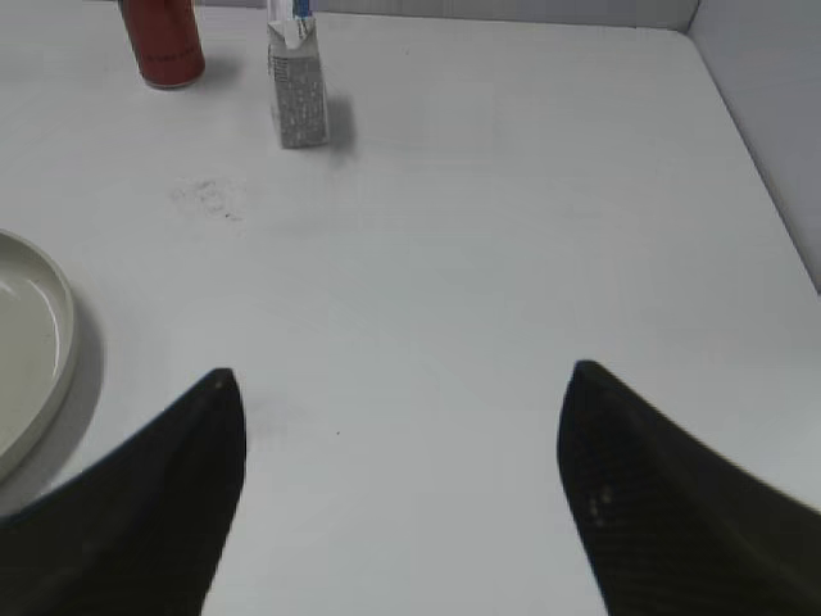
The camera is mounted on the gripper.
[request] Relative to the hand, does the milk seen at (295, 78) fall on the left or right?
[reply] left
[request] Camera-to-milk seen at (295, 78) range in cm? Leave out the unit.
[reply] 49
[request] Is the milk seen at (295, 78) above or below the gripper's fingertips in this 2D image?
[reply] above
